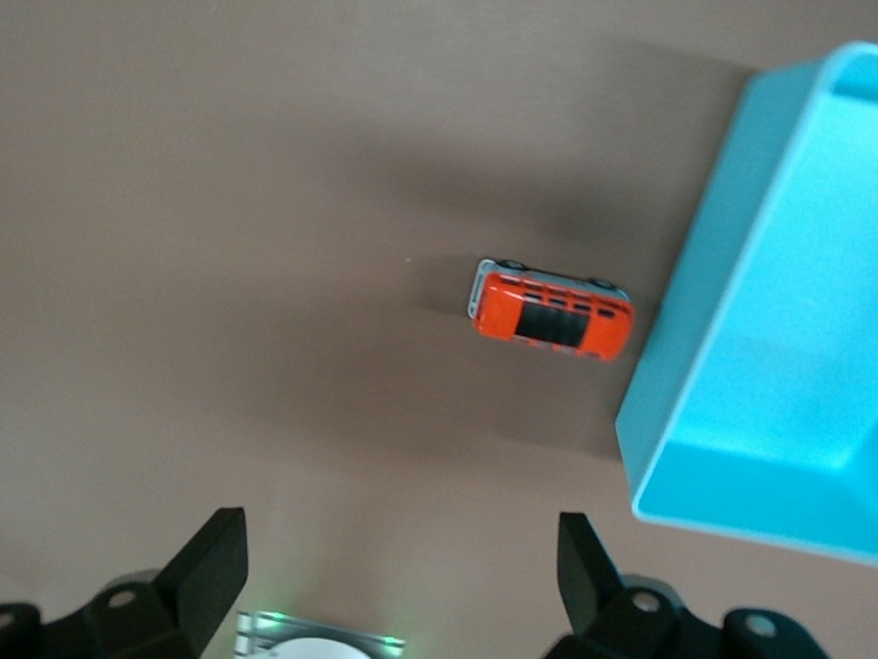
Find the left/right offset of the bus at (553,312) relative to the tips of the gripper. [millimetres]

92 right

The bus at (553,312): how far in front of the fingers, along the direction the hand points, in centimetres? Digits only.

22

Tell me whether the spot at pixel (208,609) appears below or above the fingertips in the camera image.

below

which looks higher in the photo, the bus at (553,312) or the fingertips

the bus at (553,312)

